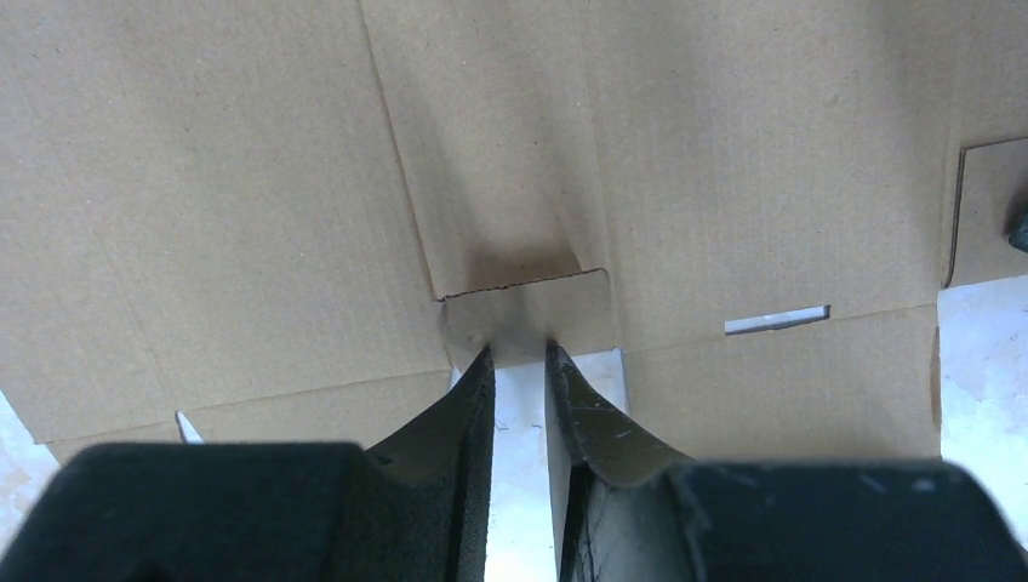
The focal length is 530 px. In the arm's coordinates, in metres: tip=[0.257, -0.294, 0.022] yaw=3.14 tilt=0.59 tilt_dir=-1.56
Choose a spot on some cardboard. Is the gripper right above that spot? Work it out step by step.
Cardboard: pixel (301, 166)
Spot straight below the gripper: (522, 348)
Offset right in the picture ≈ -0.059 m
Offset up in the picture ≈ 0.053 m
Picture right, in the arm's axes = (cos(yaw), sin(yaw)) = (cos(3.14), sin(3.14)) = (-1.000, 0.002)
Picture up, in the arm's axes = (-sin(yaw), cos(yaw)) = (-0.002, -1.000)
Move = offset right × picture right + offset up × picture up = -0.059 × (-1.000, 0.002) + 0.053 × (-0.002, -1.000) = (0.059, -0.053) m
Target = tip + move = (0.257, -0.294) + (0.059, -0.053) = (0.316, -0.347) m
Distance to move = √(0.059² + (-0.053)²) = 0.079 m
Lined up (within 0.02 m)? 0.079 ≥ 0.02, so no
